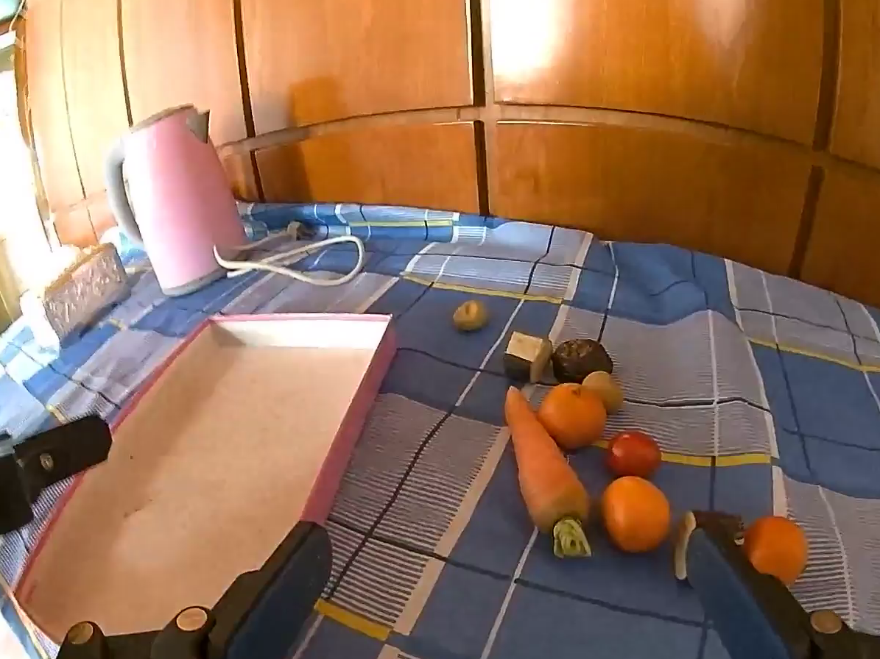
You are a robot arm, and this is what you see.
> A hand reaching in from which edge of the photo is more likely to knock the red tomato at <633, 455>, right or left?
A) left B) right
B
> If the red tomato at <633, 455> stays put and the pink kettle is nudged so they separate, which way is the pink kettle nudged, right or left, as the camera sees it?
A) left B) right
A
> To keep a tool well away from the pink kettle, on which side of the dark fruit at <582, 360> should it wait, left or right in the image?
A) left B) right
B
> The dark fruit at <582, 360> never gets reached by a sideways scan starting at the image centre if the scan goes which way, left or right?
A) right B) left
B
